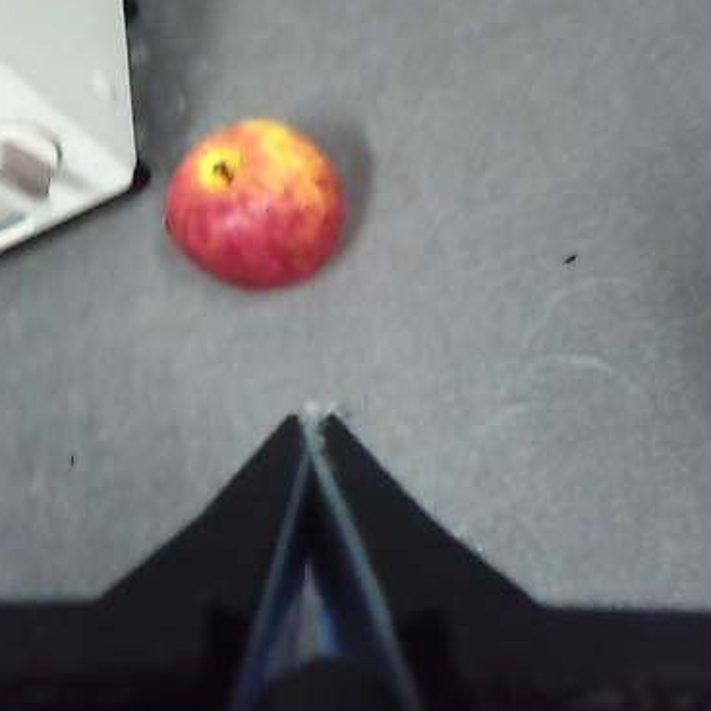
Q1. I need the width of the apple. Roughly is fine. Reply in plain English.
A1. I'd put it at 0.08 m.

